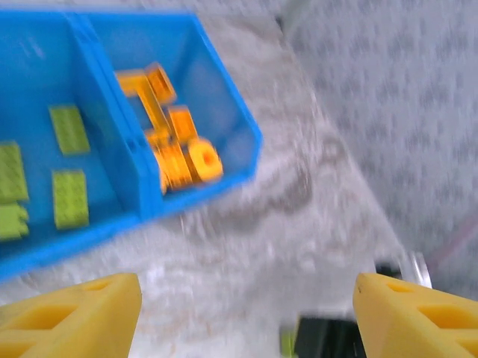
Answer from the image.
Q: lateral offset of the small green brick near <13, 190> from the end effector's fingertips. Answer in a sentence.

The lateral move that lines the hand up with the small green brick near <13, 190> is 24.0 cm left.

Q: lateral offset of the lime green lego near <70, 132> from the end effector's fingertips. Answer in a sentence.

The lateral move that lines the hand up with the lime green lego near <70, 132> is 21.9 cm left.

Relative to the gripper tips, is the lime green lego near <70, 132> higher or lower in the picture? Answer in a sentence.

The lime green lego near <70, 132> is higher in the picture.

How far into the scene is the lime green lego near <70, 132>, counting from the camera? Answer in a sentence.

In this image, the depth of the lime green lego near <70, 132> is roughly 36.1 cm.

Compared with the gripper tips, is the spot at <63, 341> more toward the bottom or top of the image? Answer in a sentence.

The spot at <63, 341> is closer to the bottom edge than the gripper tips.

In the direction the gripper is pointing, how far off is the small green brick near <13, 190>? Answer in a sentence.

Along the tool axis, the small green brick near <13, 190> sits beyond the tool tip by 19.3 cm.

